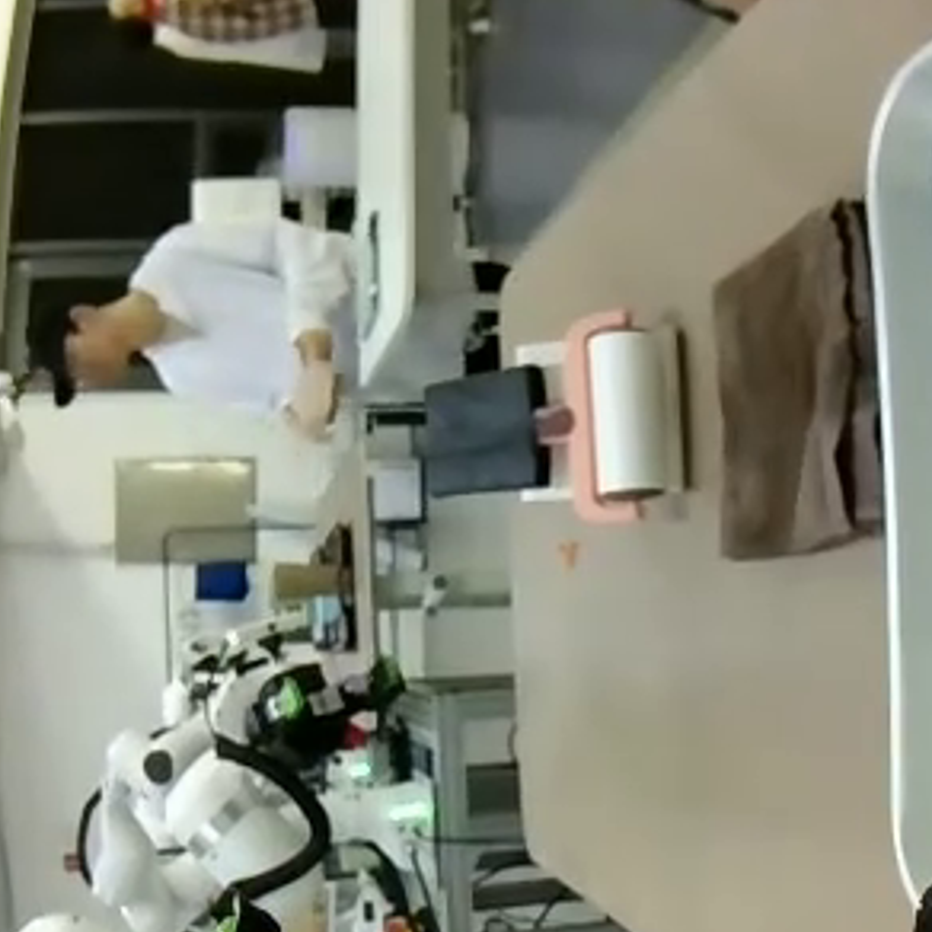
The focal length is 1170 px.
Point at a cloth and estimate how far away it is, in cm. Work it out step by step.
Location: (799, 400)
Endpoints: (793, 229), (803, 555)
Size in the image = √((803 − 793)² + (555 − 229)²) = 326 px
Physical size ≈ 16.7 cm
Depth = focal length × physical size ÷ size in the image = 1170 × 16.7 ÷ 326 = 59.9 cm
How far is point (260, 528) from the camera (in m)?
5.62
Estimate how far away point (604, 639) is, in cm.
91.3
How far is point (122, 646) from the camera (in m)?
5.33
